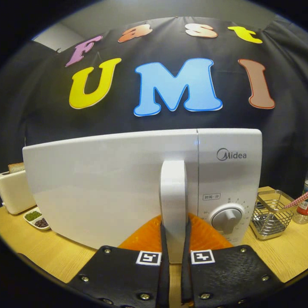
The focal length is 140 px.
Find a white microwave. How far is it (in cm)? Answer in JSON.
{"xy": [103, 188], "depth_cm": 14.2}
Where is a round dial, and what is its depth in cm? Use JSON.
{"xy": [226, 219], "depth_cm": 13.3}
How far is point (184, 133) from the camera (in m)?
0.13
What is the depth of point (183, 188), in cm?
10.6
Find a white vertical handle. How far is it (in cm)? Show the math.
Location: (173, 201)
Endpoints: (160, 211), (187, 211)
Size in the image = 187 - 160 = 27 px
Physical size ≈ 2.2 cm
Depth = focal length · physical size / size in the image = 140 · 2.2 / 27 = 11.4 cm
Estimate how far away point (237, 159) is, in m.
0.13
